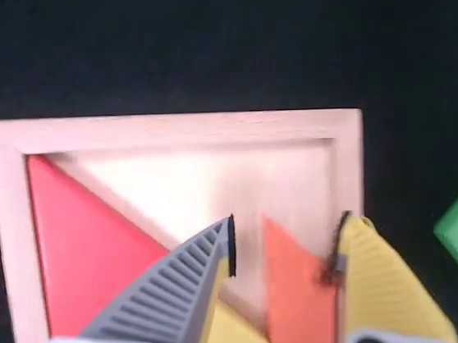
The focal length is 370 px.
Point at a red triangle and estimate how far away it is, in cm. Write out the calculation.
Position in the image: (301, 304)
Endpoints: (268, 297), (336, 293)
Size in pixels = sqrt((336 - 268)^2 + (297 - 293)^2) = 68 px
Actual size: about 2.7 cm
Depth = focal length * actual size / size in pixels = 370 * 2.7 / 68 = 14.7 cm
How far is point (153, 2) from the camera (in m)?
0.122
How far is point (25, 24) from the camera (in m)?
0.114
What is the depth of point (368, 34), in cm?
14.1
